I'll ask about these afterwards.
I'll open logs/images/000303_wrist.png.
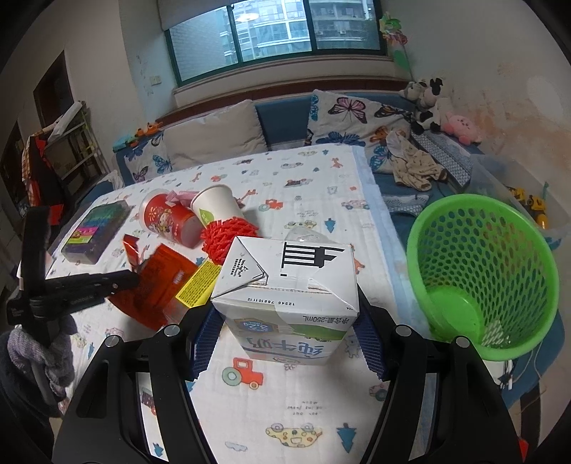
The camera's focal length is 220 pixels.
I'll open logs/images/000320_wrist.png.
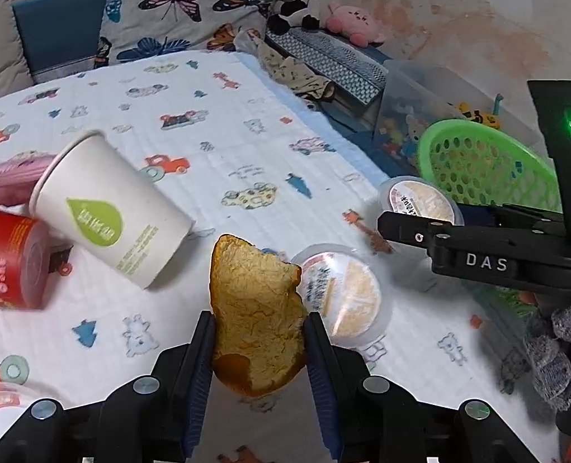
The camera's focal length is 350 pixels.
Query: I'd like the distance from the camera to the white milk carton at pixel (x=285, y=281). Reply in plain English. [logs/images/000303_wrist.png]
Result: Looking through the camera, the white milk carton at pixel (x=285, y=281) is about 3.7 inches away.
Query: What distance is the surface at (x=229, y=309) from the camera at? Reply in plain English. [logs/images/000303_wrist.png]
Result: Relative to the camera, the surface at (x=229, y=309) sits at a depth of 3.6 inches.
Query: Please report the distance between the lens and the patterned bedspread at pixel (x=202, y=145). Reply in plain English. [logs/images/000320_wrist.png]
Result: From where the picture was taken, the patterned bedspread at pixel (x=202, y=145) is about 12.5 inches away.
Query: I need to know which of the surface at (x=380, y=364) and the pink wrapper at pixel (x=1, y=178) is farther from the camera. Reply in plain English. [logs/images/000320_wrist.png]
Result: Out of the surface at (x=380, y=364) and the pink wrapper at pixel (x=1, y=178), the one further from the camera is the surface at (x=380, y=364).
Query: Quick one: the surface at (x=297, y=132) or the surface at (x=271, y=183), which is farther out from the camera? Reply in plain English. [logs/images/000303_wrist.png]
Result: Of the surface at (x=271, y=183) and the surface at (x=297, y=132), the one sitting further away is the surface at (x=297, y=132).
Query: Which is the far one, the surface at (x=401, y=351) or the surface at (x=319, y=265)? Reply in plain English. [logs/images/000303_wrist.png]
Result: Of the surface at (x=401, y=351) and the surface at (x=319, y=265), the one farther from the camera is the surface at (x=319, y=265).
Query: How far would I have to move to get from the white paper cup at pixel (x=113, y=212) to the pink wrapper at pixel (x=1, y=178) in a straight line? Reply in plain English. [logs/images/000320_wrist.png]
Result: The 3D distance between the white paper cup at pixel (x=113, y=212) and the pink wrapper at pixel (x=1, y=178) comes to 2.8 inches.
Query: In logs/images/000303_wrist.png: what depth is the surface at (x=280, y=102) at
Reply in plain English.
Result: Seen from the camera, the surface at (x=280, y=102) lies at a depth of 44.1 inches.
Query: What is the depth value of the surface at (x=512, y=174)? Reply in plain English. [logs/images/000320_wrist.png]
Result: The surface at (x=512, y=174) sits 16.7 inches from the camera.
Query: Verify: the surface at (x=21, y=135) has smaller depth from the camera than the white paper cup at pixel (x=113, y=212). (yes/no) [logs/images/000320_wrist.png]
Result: no
